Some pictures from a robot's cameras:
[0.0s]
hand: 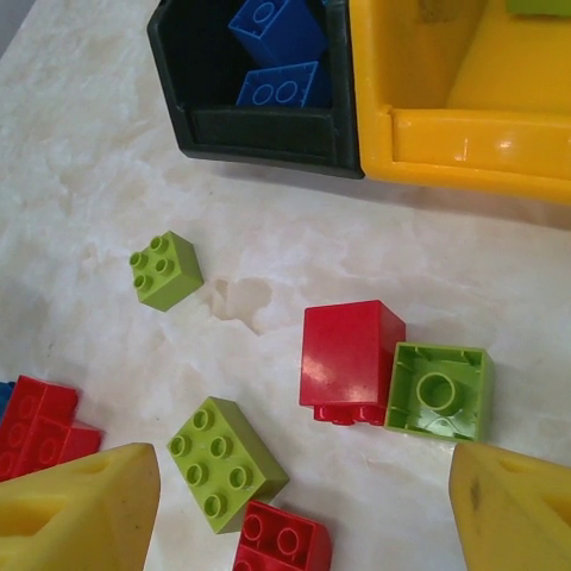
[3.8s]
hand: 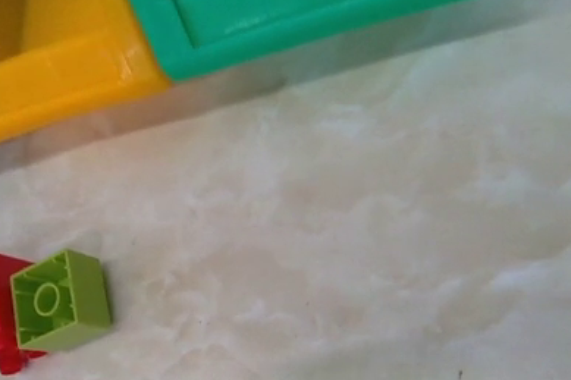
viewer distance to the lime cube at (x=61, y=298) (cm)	22.5
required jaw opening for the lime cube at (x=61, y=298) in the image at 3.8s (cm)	3.8
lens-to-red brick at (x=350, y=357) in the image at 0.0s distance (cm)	17.1
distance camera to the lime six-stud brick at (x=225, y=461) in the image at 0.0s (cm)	19.5
